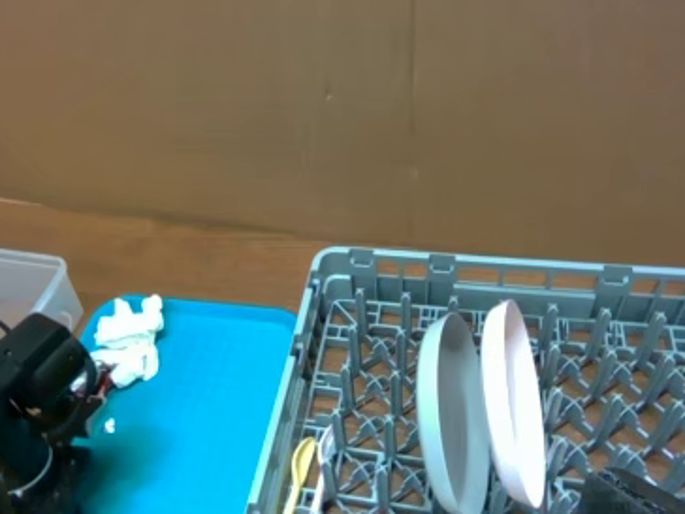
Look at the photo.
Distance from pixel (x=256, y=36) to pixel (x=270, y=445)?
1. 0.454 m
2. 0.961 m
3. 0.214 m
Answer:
1
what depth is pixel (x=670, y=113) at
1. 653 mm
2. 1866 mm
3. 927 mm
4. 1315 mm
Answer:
1
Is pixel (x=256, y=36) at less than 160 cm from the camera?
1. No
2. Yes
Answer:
2
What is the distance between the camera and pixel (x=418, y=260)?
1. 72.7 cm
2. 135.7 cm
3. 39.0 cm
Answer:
1
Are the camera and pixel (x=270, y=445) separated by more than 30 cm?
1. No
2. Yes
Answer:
2
